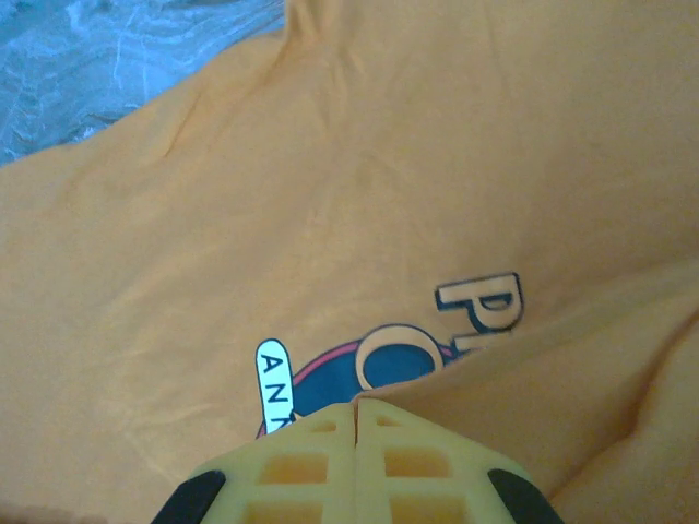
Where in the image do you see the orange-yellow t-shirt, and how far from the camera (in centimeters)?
(329, 197), 20.5 centimeters

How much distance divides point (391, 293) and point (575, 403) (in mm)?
82

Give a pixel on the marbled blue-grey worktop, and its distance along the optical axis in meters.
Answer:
(99, 56), 0.284 meters

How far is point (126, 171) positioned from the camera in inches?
10.51

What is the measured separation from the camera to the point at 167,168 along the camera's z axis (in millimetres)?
252

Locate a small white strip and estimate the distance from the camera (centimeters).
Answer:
[274, 384], 21.3 centimeters

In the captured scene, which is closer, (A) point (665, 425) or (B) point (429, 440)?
(B) point (429, 440)

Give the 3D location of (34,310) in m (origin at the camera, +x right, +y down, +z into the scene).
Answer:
(-0.227, 0.034, 0.302)

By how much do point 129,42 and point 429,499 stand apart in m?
0.315

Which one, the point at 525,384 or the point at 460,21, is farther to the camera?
the point at 460,21

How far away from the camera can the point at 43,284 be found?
0.299 metres

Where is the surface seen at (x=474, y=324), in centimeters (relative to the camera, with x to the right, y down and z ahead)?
(5.0, 2.5, 17.4)

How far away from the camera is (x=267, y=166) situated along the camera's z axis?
0.221 metres

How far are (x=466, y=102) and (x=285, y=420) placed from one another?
170 millimetres

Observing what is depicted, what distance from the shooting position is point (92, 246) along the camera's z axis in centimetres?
27.8

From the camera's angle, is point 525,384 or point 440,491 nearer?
point 440,491

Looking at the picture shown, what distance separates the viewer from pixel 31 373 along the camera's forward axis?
301 mm

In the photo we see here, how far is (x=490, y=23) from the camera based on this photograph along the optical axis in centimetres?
17.6

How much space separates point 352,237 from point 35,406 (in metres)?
0.269

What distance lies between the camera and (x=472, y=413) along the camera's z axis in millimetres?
160
